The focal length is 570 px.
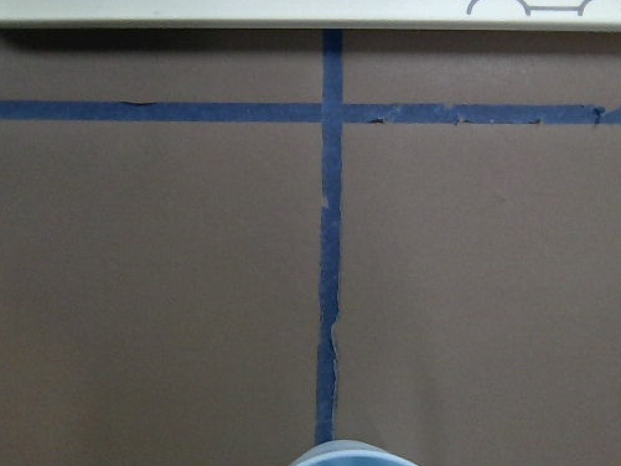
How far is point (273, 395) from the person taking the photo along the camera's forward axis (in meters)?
0.254

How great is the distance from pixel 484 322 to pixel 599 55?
0.144 meters

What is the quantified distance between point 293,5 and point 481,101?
0.104 metres

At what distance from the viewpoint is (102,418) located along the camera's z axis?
9.99 inches

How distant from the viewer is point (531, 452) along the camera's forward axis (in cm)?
24.7

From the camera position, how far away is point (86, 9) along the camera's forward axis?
28.9 centimetres

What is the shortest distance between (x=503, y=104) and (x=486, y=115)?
10 millimetres

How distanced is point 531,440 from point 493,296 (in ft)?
0.210

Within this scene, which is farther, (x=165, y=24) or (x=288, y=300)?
(x=165, y=24)

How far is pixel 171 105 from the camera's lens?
0.281 m

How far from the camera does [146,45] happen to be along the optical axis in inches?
11.29

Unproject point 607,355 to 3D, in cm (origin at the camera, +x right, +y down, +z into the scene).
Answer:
(13.3, 5.4, 25.5)

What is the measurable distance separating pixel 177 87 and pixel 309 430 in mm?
174

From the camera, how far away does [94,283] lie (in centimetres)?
26.5

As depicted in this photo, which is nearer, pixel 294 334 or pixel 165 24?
pixel 294 334

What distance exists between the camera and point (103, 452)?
0.251 meters

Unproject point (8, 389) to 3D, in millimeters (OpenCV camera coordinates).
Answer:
(-136, 71, 257)

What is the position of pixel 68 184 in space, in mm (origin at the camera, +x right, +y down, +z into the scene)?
(-115, -23, 274)

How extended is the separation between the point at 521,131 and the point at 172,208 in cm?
17.0

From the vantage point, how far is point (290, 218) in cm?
26.9
